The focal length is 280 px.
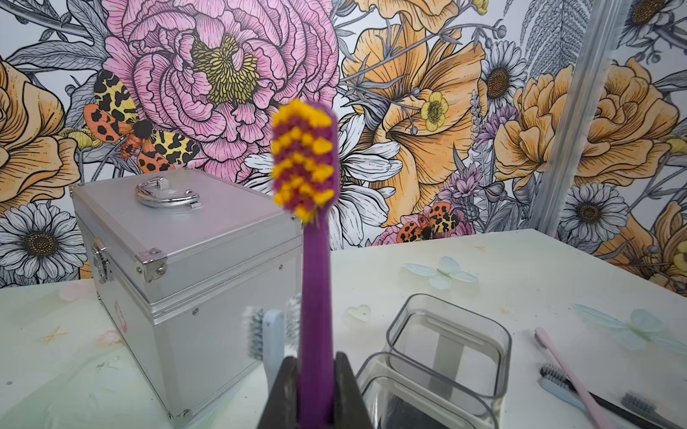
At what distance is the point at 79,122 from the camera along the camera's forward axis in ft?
1.19

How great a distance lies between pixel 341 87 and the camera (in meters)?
0.48

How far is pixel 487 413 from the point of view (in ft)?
0.57

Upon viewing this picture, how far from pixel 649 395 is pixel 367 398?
0.34m

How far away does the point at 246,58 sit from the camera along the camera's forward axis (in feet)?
1.37

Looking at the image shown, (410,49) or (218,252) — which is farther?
(410,49)

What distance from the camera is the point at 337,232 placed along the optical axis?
22.61 inches

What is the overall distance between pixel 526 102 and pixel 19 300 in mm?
940

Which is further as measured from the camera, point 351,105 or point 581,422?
point 351,105

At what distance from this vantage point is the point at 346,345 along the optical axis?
35.0cm

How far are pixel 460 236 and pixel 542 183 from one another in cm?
25.4

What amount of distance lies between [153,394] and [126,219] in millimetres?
165

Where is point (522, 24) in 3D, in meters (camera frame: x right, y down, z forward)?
(0.333, -0.335, 0.570)

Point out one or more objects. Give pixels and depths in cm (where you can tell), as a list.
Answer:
- silver case (190, 265): 21.1 cm
- purple toothbrush (316, 274)

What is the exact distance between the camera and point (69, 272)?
423mm

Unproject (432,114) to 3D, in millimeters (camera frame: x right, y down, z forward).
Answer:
(166, -180, 562)

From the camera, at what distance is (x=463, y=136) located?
605 millimetres

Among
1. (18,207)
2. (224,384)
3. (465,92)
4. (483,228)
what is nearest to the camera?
(224,384)
